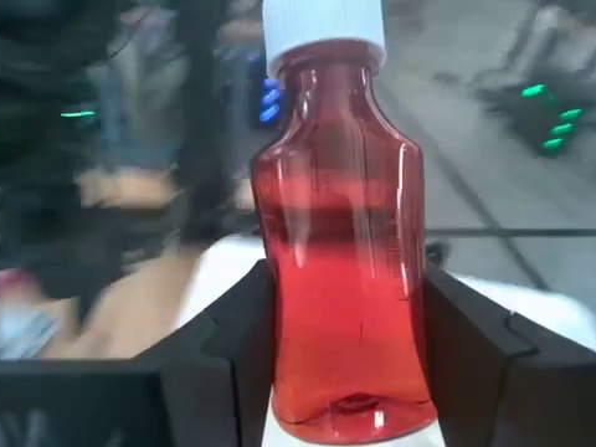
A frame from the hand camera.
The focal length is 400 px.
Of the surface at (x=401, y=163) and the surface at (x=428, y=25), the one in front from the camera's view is the surface at (x=401, y=163).
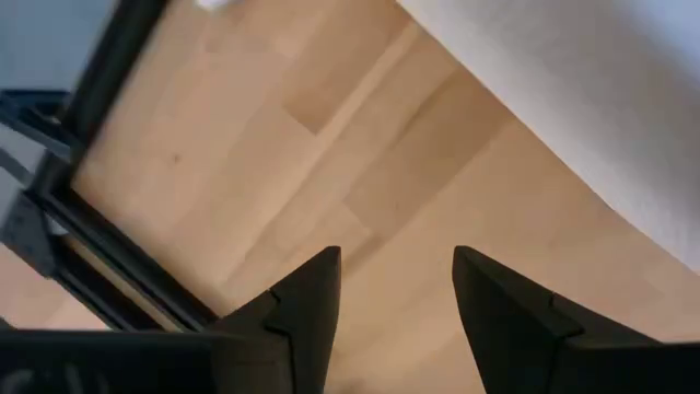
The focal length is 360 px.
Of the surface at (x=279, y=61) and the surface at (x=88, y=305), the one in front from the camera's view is the surface at (x=279, y=61).
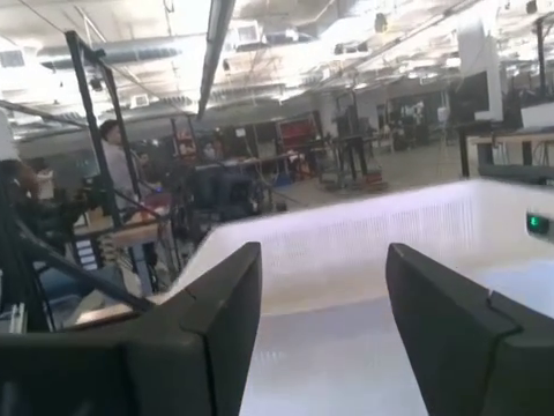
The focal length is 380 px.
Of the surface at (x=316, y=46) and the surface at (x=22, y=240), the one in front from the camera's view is the surface at (x=22, y=240).
